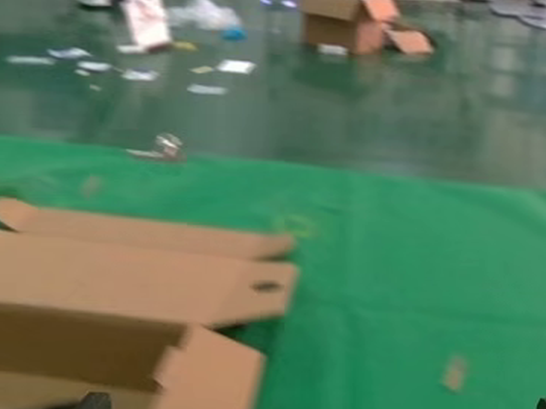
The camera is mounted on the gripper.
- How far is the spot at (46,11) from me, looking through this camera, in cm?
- 466.7 cm
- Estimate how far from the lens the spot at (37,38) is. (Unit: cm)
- 399.8 cm
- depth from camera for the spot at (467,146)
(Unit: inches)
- 108.7 in
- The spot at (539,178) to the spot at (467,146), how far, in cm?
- 38.0 cm
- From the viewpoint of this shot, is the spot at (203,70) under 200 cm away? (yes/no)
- No
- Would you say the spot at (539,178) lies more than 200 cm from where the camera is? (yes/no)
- Yes
